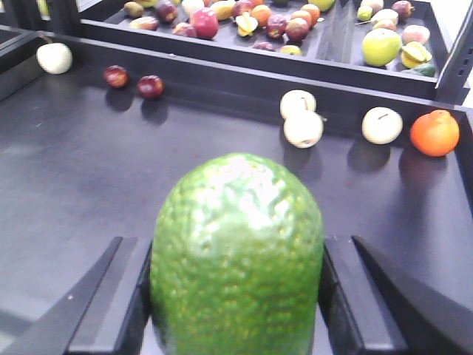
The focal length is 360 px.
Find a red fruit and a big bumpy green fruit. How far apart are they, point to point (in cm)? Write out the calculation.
Red fruit: pixel (204, 20), depth ~ 117.7 cm
Big bumpy green fruit: pixel (239, 240), depth ~ 9.8 cm
Offset in the image plane ~ 49.6 cm
Depth offset = 117.7 - 9.8 = 107.9 cm
Straight-line distance = sqrt(offset in the image plane**2 + depth offset**2) = sqrt(49.6**2 + 107.9**2) = 118.8 cm
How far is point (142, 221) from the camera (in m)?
0.640
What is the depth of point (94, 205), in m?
0.663
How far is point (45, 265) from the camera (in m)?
0.565
